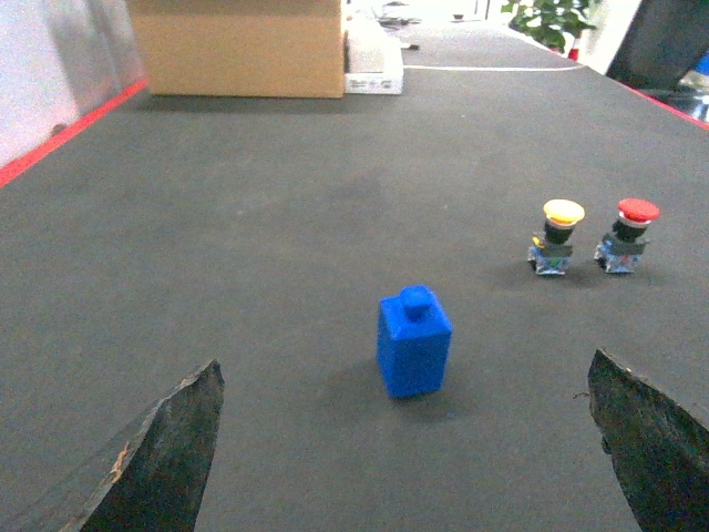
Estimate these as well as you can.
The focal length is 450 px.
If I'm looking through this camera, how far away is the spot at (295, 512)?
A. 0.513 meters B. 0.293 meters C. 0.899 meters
B. 0.293 meters
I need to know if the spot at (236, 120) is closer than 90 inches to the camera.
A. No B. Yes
B. Yes
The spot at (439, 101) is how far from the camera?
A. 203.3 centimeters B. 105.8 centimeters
B. 105.8 centimeters
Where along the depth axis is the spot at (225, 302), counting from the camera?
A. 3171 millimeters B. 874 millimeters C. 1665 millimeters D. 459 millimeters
D. 459 millimeters
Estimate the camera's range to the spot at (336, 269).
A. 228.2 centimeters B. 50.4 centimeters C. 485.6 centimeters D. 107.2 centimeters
B. 50.4 centimeters
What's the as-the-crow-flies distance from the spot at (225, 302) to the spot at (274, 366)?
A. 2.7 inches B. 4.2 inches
B. 4.2 inches
